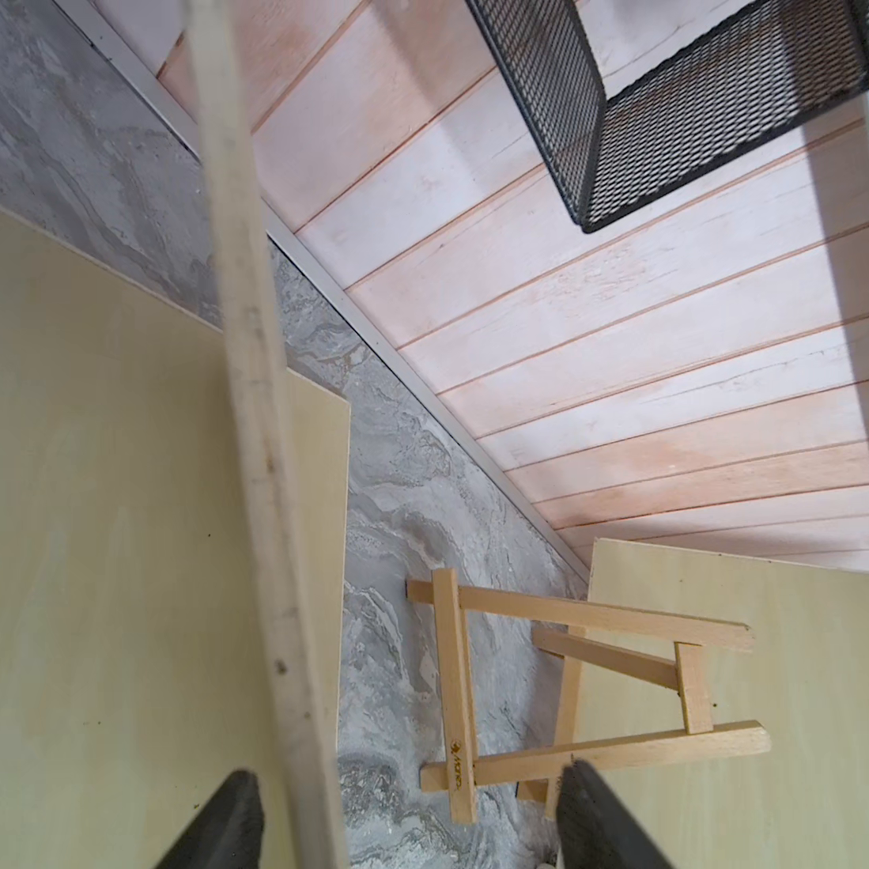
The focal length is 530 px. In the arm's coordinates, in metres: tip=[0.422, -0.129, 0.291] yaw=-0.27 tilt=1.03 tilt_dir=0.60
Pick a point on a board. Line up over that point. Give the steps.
Board: pixel (17, 706)
Spot straight below the gripper: (66, 693)
Error right in the picture ≈ -0.018 m
Error up in the picture ≈ -0.003 m
Picture right, in the arm's axes = (cos(yaw), sin(yaw)) = (cos(-0.27), sin(-0.27)) = (0.964, -0.267)
Picture up, in the arm's axes = (-sin(yaw), cos(yaw)) = (0.267, 0.964)
Move = error right * picture right + error up * picture up = -0.018 * (0.964, -0.267) + (-0.003) * (0.267, 0.964) = (-0.018, 0.002) m
Target = tip + move = (0.422, -0.129) + (-0.018, 0.002) = (0.404, -0.127) m
Length of the move = sqrt((-0.018)^2 + 0.002^2) = 0.018 m
Already lined up (within 0.02 m)? 0.018 < 0.02, so yes
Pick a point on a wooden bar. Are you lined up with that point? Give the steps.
Wooden bar: pixel (675, 627)
Spot straight below the gripper: (66, 693)
Error right in the picture ≈ 0.341 m
Error up in the picture ≈ 0.025 m
Picture right, in the arm's axes = (cos(yaw), sin(yaw)) = (cos(-0.27), sin(-0.27)) = (0.964, -0.267)
Picture up, in the arm's axes = (-sin(yaw), cos(yaw)) = (0.267, 0.964)
Move = error right * picture right + error up * picture up = 0.341 * (0.964, -0.267) + 0.025 * (0.267, 0.964) = (0.335, -0.067) m
Target = tip + move = (0.422, -0.129) + (0.335, -0.067) = (0.757, -0.196) m
Length of the move = sqrt(0.335^2 + (-0.067)^2) = 0.342 m
Lined up (within 0.02 m)? 0.342 >= 0.02, so no
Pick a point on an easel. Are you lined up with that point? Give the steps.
Easel: pixel (707, 739)
Spot straight below the gripper: (66, 693)
Error right in the picture ≈ 0.363 m
Error up in the picture ≈ -0.047 m
Picture right, in the arm's axes = (cos(yaw), sin(yaw)) = (cos(-0.27), sin(-0.27)) = (0.964, -0.267)
Picture up, in the arm's axes = (-sin(yaw), cos(yaw)) = (0.267, 0.964)
Move = error right * picture right + error up * picture up = 0.363 * (0.964, -0.267) + (-0.047) * (0.267, 0.964) = (0.337, -0.142) m
Target = tip + move = (0.422, -0.129) + (0.337, -0.142) = (0.759, -0.271) m
Length of the move = sqrt(0.337^2 + (-0.142)^2) = 0.366 m
Lined up (within 0.02 m)? 0.366 >= 0.02, so no
